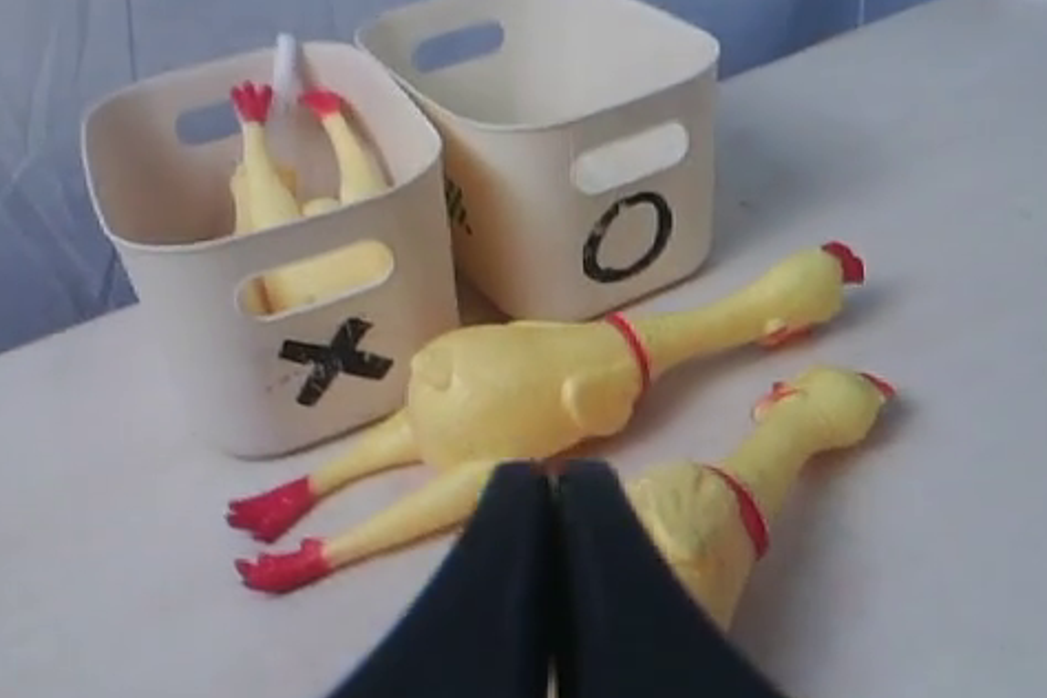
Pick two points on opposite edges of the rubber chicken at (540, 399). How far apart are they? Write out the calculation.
True span ≈ 7.0 cm
Edge pixels: (500, 326), (567, 447)
Span in the image = √((567 - 500)² + (447 - 326)²) = 138 px
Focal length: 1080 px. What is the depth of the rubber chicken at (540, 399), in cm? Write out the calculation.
Distance from the camera = focal length × true span / span in the image = 1080 × 7.0 / 138 = 54.8 cm
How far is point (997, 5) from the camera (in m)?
1.080
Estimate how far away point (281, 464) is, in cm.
59.6
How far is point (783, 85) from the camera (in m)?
0.967
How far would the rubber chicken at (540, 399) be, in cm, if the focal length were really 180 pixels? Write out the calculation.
Distance from the camera = focal length × true span / span in the image = 180 × 7.0 / 138 = 9.1 cm
